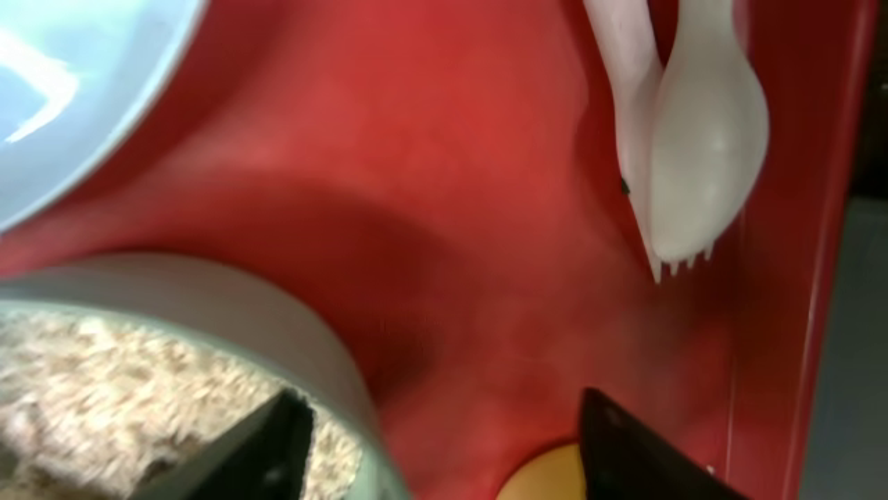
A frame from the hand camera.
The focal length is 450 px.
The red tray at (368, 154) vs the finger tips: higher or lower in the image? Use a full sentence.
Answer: In the image, the red tray at (368, 154) appears higher than the finger tips.
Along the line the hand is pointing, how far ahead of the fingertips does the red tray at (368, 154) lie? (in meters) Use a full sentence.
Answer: In the gripper's forward direction, the gap from the tips to the red tray at (368, 154) measures 0.030 m.
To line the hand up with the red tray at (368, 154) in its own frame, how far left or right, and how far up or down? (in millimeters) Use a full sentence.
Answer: It's 16 mm to the left and 47 mm up in the gripper's frame.
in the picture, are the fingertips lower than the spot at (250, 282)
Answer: Yes.
